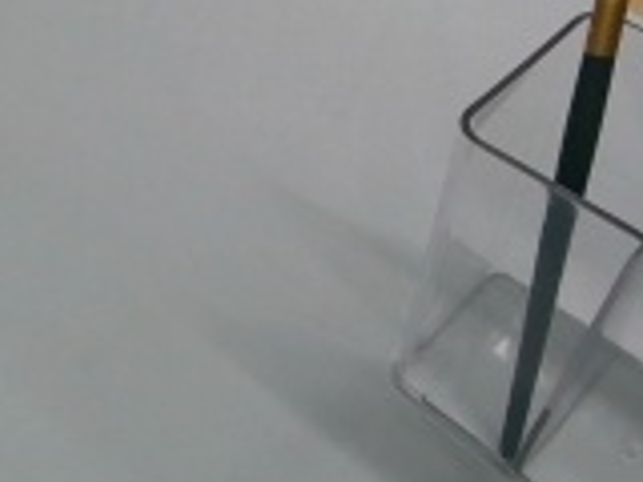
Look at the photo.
I'm checking: the spot at (640, 238) further than 80 mm from the camera? Answer yes or no. -> yes
Work out which of the spot at (90, 6) and the spot at (38, 210) is closer to the camera. Answer in a sentence. -> Measured from the camera, the closer of the spot at (90, 6) and the spot at (38, 210) is the spot at (38, 210).
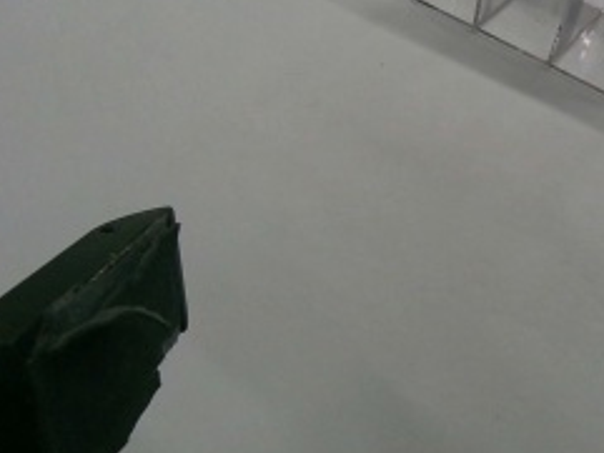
I'm checking: the spot at (505, 371) further than 300 mm from the camera? Answer yes or no. -> no
Work out which of the spot at (427, 259) and the spot at (141, 1) is closer to the camera. Answer in a sentence. -> Measured from the camera, the closer of the spot at (427, 259) and the spot at (141, 1) is the spot at (427, 259).
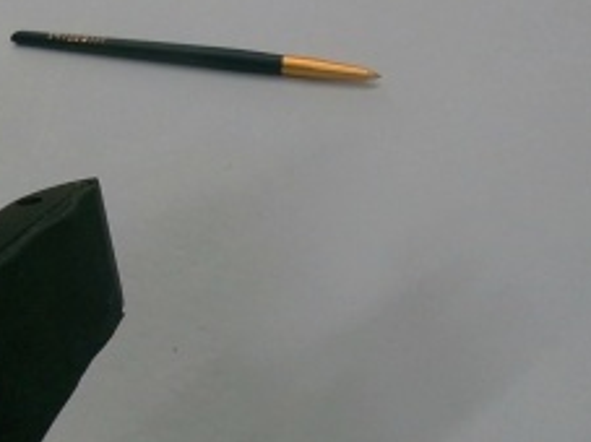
I'm checking: the spot at (462, 74) further than 400 mm from the camera? Answer yes or no. -> no
Work out which of the spot at (84, 68) and the spot at (542, 250) is closer to the camera. Answer in a sentence. -> Measured from the camera, the closer of the spot at (84, 68) and the spot at (542, 250) is the spot at (542, 250).
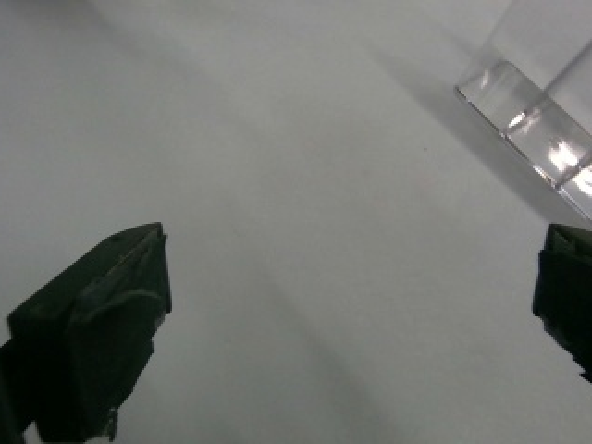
I'm checking: the spot at (383, 389) further than 100 mm from the camera? Answer yes or no. -> yes
Work out which of the spot at (202, 372) and the spot at (539, 211) is closer to the camera. Answer in a sentence. -> Measured from the camera, the closer of the spot at (202, 372) and the spot at (539, 211) is the spot at (202, 372).
